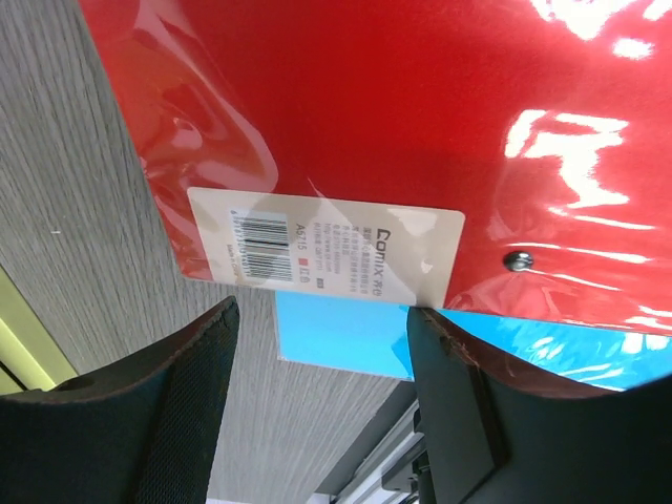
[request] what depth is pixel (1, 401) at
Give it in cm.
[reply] 4.0
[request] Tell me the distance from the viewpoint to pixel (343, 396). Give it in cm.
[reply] 26.5
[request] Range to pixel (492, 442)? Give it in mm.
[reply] 76
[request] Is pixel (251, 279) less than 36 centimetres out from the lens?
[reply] Yes.
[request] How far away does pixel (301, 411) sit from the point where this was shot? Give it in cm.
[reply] 28.8
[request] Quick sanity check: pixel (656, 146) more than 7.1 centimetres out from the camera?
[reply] Yes.
